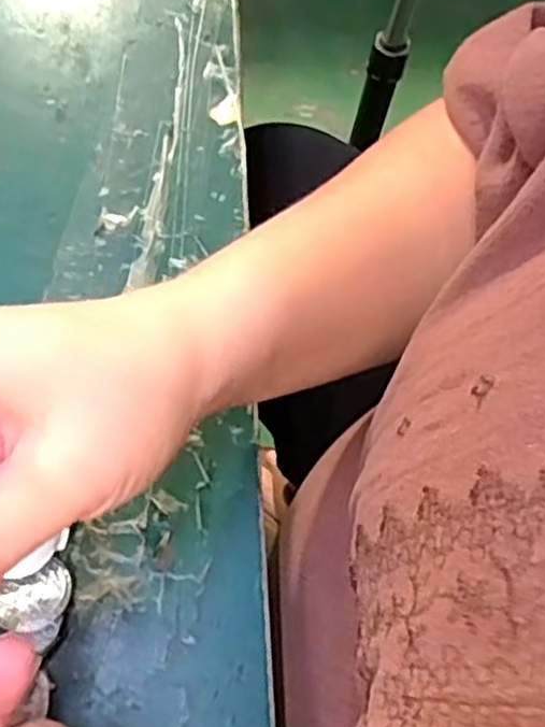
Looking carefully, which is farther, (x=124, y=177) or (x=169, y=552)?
(x=124, y=177)

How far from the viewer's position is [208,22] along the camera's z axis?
38.9cm

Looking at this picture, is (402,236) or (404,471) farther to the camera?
(402,236)

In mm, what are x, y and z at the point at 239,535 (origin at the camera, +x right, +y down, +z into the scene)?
(-13, 62, 291)

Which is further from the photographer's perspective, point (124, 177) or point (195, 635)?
point (124, 177)

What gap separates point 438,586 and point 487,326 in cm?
6.8

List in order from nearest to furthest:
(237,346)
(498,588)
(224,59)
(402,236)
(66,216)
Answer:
(498,588) → (237,346) → (402,236) → (66,216) → (224,59)

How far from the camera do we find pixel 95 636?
27.2 centimetres

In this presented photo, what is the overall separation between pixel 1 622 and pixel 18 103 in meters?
0.236

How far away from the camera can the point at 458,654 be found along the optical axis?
0.606 ft

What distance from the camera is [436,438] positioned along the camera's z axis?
0.684ft

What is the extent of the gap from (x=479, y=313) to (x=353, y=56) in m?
1.358

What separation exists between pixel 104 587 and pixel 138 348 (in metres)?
0.112

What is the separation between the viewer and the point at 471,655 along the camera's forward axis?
18.2cm

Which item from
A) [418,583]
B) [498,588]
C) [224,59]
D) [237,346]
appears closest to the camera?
[498,588]

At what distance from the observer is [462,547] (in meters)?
0.190

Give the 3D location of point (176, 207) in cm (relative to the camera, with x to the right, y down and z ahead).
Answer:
(-4.3, -7.1, 34.4)

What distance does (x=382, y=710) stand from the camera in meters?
0.199

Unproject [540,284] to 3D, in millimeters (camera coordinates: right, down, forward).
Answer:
(68, -21, 200)

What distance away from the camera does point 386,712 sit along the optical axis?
0.646ft

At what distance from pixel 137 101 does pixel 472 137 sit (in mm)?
166

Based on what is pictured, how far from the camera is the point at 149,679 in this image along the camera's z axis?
269 millimetres

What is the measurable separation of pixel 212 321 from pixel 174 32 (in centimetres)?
23.0
